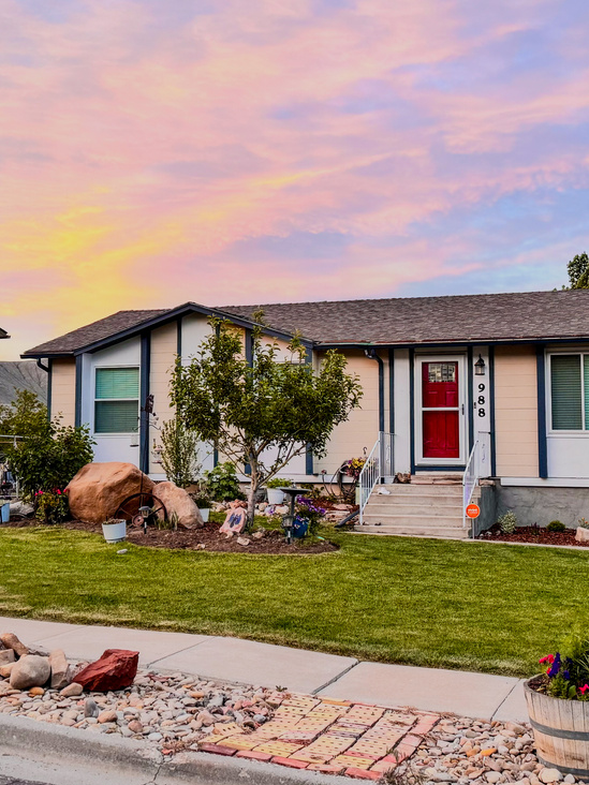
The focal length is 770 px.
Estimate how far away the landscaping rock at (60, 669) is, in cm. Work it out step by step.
Edges: (58, 649), (60, 688)
Real size ≈ 26.7 cm
Size in pixels = √((60 − 58)² + (688 − 649)²) = 39 px
Distance from the camera = focal length × real size / size in pixels = 770 × 26.7 / 39 = 527.2 cm
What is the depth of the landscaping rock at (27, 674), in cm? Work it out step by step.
Edges: (10, 672), (51, 672)
Real size ≈ 27.4 cm
Size in pixels = 51 − 10 = 41 px
Distance from the camera = focal length × real size / size in pixels = 770 × 27.4 / 41 = 514.6 cm
